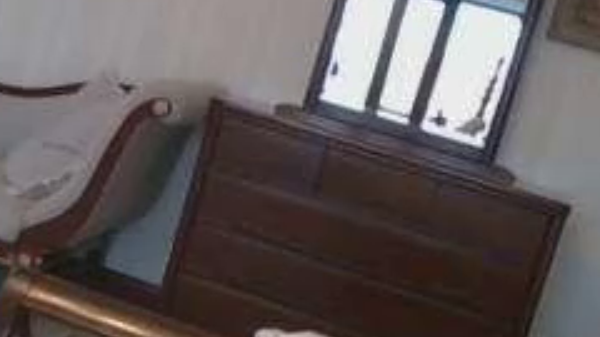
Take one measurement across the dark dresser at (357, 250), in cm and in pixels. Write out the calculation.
Actual span ≈ 112.8 cm
Edge pixels: (189, 206), (537, 299)
Span in the image = √((537 - 189)² + (299 - 206)²) = 360 px
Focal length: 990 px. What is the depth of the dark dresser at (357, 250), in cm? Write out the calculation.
Depth = focal length × actual span / span in the image = 990 × 112.8 / 360 = 310.2 cm
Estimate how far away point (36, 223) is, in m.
3.02
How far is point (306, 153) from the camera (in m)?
3.14
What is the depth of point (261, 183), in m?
3.17
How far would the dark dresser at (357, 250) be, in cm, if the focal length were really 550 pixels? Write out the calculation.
Depth = focal length × actual span / span in the image = 550 × 112.8 / 360 = 172.3 cm
